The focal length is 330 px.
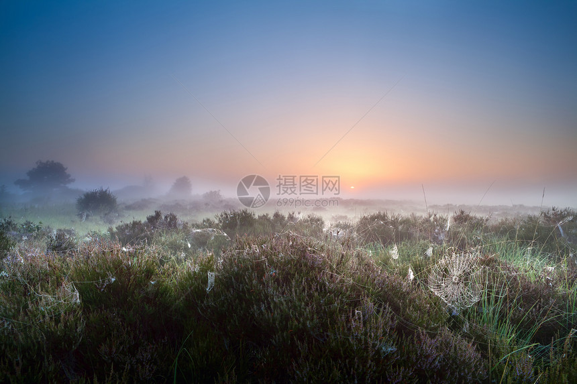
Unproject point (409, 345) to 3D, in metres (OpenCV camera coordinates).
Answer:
(1.01, 1.28, 2.74)

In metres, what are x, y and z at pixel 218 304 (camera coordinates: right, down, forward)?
(-0.73, 1.18, 3.43)

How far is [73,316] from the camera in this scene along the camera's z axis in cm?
317

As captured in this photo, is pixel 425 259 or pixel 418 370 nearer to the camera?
pixel 418 370

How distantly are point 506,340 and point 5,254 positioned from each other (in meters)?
7.95

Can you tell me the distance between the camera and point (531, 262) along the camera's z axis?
664 centimetres

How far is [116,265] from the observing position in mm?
4027

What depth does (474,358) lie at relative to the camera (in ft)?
9.32

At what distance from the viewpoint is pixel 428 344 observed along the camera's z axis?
2.72 meters

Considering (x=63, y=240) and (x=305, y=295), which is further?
(x=63, y=240)

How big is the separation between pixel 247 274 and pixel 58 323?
1.89 m

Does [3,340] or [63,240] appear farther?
[63,240]

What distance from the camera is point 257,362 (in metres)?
2.73

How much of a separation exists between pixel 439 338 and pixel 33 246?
6.61 metres

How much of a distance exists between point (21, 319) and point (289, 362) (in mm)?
2529

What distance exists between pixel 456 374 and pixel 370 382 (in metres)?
0.75

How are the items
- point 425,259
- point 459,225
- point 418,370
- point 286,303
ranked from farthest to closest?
point 459,225 → point 425,259 → point 286,303 → point 418,370

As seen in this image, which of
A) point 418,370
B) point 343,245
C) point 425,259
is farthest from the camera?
point 425,259

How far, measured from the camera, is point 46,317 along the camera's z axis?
2916 mm

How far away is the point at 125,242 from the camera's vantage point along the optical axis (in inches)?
409

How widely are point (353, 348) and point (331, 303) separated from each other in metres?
0.63

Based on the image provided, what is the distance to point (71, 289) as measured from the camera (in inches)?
145

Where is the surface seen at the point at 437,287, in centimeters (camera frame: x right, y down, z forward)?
(213, 136, 470)
